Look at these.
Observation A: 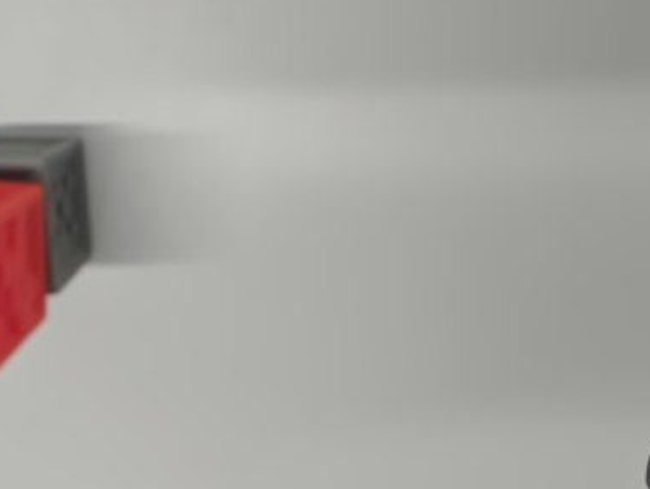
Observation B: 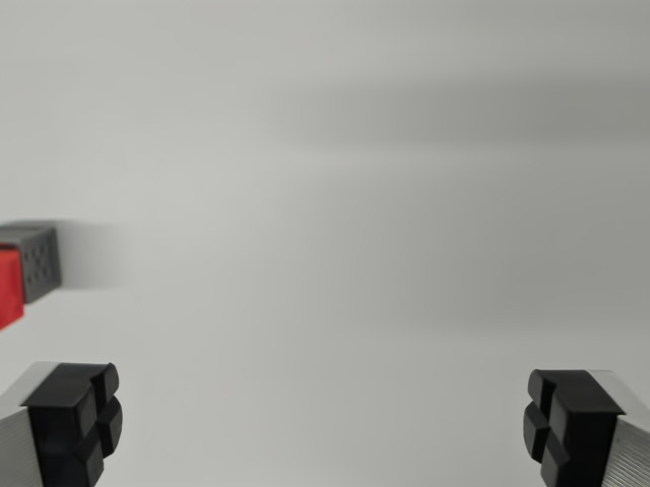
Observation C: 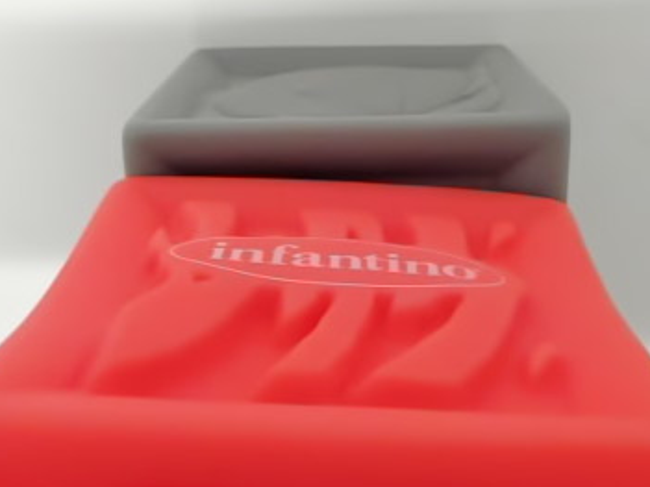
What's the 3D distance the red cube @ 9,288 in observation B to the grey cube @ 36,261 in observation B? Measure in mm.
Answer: 37mm
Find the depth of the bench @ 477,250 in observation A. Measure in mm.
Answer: 382mm
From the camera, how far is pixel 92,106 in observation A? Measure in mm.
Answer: 368mm
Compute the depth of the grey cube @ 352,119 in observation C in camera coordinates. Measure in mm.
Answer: 112mm
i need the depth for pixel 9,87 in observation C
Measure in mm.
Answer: 164mm
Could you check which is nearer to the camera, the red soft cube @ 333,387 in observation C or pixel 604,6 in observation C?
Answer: The red soft cube @ 333,387 in observation C
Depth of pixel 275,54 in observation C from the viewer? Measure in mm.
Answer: 157mm
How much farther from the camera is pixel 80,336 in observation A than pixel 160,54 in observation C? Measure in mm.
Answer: 235mm
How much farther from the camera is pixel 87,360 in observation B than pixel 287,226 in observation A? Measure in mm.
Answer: 98mm
